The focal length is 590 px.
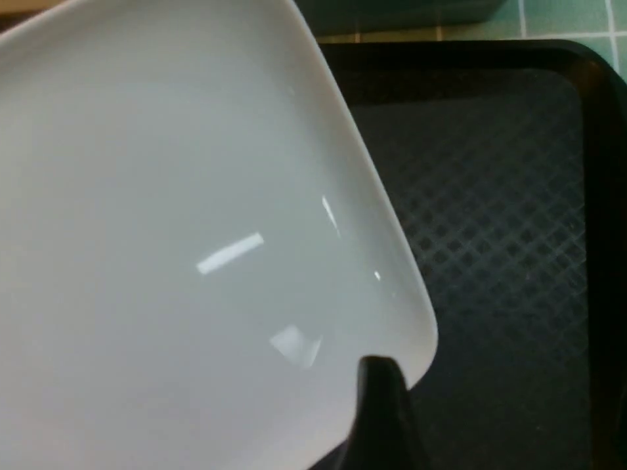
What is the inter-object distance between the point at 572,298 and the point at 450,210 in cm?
7.7

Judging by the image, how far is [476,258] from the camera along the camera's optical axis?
32.5 cm

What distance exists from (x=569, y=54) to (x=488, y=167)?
0.077 metres

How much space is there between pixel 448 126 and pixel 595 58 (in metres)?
0.085

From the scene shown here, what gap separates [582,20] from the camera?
1.165 ft

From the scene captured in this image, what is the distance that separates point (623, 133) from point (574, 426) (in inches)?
5.87

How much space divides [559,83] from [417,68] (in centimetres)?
8.0

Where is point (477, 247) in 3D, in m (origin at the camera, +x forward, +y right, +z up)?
(0.326, 0.089, -0.007)

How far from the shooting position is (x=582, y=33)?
0.353 m

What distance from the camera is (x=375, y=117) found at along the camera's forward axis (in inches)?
13.87

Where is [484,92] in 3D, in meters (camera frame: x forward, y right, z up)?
(0.348, 0.098, 0.082)

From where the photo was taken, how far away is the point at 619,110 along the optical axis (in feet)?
1.028

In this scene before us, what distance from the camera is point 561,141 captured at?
336 mm

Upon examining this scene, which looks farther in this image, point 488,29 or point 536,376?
point 488,29

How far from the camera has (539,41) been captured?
0.342 meters

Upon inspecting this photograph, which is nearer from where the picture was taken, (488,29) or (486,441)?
(486,441)

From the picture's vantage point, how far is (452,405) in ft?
1.008

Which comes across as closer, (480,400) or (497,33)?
(480,400)

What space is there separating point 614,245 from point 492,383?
0.301 ft

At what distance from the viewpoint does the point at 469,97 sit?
1.144 ft

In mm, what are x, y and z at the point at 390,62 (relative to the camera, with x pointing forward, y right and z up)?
(357, 45, 102)
